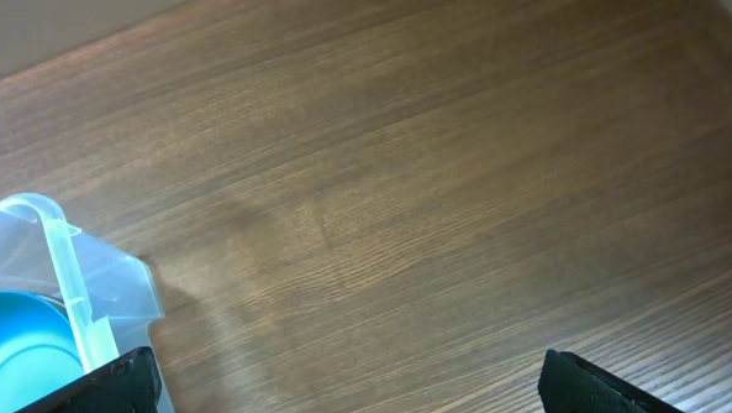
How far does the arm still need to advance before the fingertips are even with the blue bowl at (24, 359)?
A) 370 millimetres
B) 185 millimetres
B
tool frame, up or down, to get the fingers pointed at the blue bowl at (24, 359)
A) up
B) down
B
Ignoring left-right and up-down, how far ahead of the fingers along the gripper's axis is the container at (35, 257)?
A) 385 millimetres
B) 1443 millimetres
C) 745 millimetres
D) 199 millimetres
D
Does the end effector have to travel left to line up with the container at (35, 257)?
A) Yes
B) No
A
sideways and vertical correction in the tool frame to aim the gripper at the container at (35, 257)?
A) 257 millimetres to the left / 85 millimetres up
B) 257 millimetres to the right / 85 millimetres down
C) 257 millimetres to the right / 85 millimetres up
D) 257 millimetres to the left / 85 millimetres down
D
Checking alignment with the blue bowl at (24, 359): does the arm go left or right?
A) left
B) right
A
